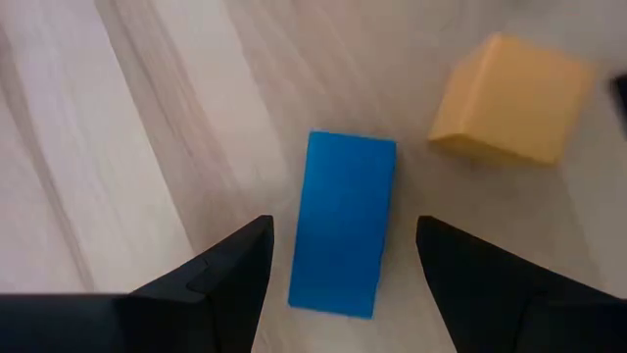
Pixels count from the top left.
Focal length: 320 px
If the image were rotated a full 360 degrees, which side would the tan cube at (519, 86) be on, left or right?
right

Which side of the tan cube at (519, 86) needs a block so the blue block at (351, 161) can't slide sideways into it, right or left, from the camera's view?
left

